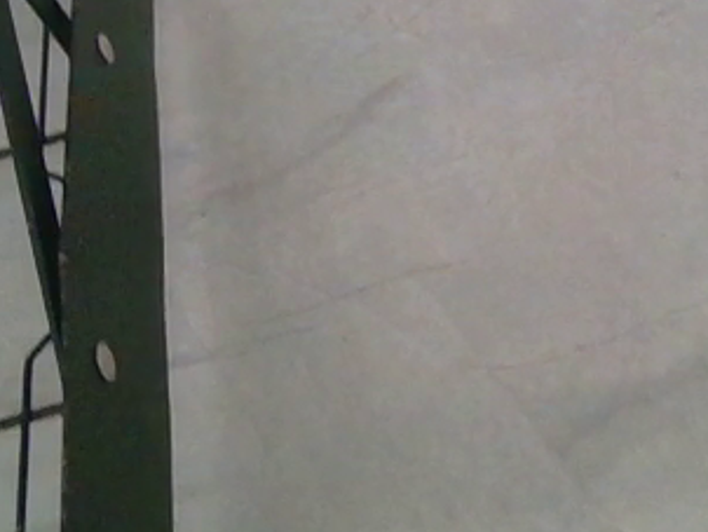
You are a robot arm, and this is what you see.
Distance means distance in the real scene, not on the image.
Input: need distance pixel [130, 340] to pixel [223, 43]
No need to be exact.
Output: 0.14m
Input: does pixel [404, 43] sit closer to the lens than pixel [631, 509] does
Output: Nope
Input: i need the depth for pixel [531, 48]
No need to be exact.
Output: 0.28m
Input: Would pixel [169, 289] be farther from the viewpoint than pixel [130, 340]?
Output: Yep
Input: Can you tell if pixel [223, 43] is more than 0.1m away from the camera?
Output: Yep
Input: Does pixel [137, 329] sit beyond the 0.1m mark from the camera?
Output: Yep
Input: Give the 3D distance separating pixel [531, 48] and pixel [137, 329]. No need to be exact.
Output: 0.15m
